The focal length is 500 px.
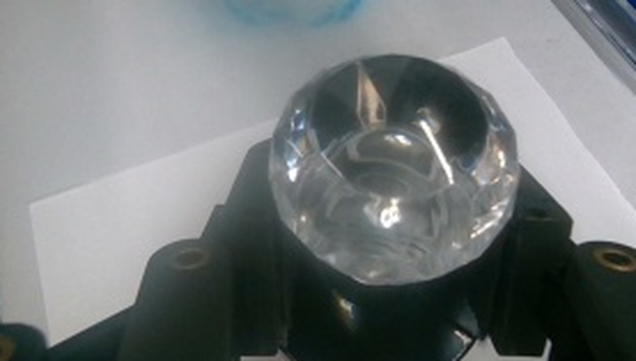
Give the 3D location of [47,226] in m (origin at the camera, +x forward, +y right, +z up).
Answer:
(0.132, -0.071, -0.012)

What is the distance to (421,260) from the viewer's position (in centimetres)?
6.9

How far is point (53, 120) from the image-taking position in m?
0.147

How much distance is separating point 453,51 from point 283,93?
2.14 inches

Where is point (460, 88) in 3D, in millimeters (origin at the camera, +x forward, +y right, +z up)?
(78, 23, 15)

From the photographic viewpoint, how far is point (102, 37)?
0.161 meters

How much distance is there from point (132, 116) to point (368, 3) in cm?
8.3

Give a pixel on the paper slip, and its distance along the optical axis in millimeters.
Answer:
(132, 235), 130 millimeters

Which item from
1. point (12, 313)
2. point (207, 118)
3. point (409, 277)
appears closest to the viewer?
point (409, 277)

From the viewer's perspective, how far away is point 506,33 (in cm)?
15.5

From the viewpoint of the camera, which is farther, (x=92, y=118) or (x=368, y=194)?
(x=92, y=118)

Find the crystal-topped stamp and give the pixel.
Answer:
(393, 166)

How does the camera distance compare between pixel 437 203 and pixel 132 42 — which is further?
pixel 132 42

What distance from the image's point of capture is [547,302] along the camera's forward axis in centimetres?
7.4

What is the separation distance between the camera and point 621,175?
5.18 inches

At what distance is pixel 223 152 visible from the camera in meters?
0.140

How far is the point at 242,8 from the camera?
0.165 meters

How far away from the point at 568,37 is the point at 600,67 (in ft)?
0.046

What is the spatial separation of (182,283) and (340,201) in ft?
0.079
